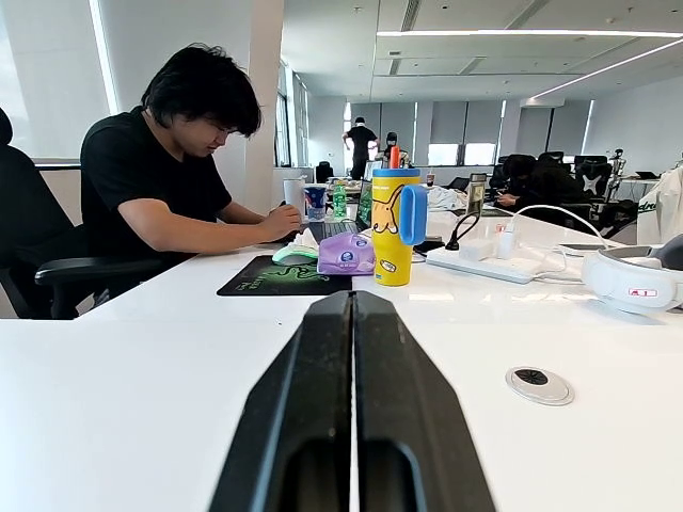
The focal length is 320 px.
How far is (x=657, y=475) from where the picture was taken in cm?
22.1

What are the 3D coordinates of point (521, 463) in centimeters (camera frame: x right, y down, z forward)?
(12.5, 13.3, 23.5)

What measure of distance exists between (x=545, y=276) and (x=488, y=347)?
32.7 centimetres

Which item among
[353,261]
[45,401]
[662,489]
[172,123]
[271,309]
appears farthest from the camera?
[172,123]

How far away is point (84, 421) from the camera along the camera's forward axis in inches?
10.77

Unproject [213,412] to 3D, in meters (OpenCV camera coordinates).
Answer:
(-0.119, 0.117, 0.286)

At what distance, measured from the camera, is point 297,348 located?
6.8cm

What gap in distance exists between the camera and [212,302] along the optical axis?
0.531 meters

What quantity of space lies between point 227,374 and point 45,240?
88.1 centimetres

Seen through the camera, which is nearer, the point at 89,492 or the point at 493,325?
the point at 89,492

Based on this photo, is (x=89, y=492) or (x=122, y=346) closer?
(x=89, y=492)

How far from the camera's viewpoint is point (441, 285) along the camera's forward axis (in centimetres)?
60.7

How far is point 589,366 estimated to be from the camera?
348 mm

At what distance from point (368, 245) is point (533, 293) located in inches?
12.10

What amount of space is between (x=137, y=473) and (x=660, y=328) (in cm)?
60.4

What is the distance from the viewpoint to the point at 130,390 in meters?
0.313

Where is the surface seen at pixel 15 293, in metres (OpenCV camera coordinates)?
(-0.789, 0.034, 0.758)

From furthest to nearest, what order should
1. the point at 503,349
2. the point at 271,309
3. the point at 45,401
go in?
the point at 271,309, the point at 503,349, the point at 45,401

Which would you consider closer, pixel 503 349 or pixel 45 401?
pixel 45 401

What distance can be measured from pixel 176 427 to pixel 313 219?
1.045m

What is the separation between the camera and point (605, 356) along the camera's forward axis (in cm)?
36.6

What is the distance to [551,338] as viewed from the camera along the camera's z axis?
1.331 feet
